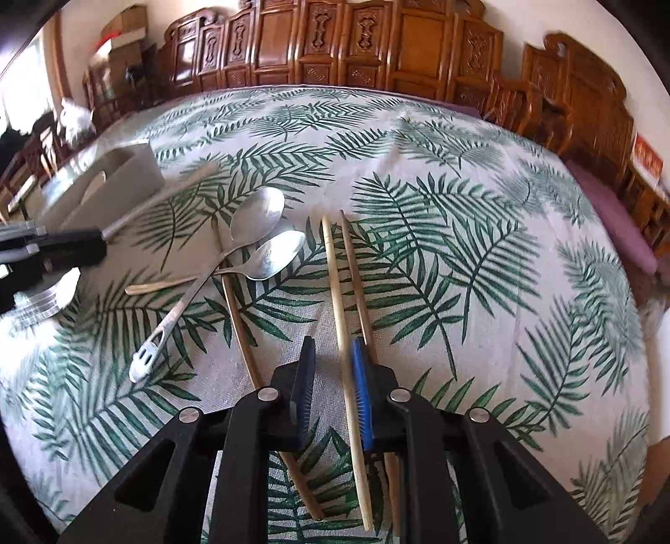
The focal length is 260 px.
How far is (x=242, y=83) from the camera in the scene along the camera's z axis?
1.026 metres

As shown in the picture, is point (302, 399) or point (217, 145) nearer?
point (302, 399)

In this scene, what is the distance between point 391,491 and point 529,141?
0.634 meters

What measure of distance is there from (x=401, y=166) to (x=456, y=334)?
0.182 metres

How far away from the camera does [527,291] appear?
15.2cm

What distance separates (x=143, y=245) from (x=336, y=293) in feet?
0.559

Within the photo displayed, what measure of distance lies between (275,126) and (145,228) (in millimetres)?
229

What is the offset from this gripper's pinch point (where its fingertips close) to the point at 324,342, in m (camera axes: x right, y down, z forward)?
(-0.006, -0.005, 0.003)

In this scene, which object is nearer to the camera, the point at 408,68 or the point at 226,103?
the point at 226,103

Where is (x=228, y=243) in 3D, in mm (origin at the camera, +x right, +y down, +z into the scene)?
(-76, -28, 174)

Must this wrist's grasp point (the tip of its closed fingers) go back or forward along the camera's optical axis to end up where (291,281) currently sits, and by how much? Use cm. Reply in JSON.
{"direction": "forward", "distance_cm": 2.6}

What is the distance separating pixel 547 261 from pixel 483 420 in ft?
0.621

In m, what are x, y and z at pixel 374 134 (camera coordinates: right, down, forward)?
(0.052, -0.189, 0.288)

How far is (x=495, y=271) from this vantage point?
0.162 meters

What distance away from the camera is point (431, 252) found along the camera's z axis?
0.170 m

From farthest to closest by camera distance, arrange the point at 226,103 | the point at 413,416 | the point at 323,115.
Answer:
the point at 226,103, the point at 323,115, the point at 413,416

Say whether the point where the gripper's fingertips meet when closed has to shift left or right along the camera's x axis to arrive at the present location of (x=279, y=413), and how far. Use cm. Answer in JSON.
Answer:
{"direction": "left", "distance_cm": 1.8}

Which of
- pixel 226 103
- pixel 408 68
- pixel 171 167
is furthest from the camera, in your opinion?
pixel 408 68

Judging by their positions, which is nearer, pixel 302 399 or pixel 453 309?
pixel 302 399

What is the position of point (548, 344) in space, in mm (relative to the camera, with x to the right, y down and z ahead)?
(147, 42, 126)

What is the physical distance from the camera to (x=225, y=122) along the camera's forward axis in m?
0.339

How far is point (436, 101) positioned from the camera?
787 mm

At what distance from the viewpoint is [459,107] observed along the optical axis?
765mm

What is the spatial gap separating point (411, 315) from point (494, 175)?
0.233 metres

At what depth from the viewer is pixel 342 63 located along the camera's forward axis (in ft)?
2.769

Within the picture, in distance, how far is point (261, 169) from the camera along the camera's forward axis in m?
0.230

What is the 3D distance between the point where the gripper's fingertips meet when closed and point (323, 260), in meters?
0.062
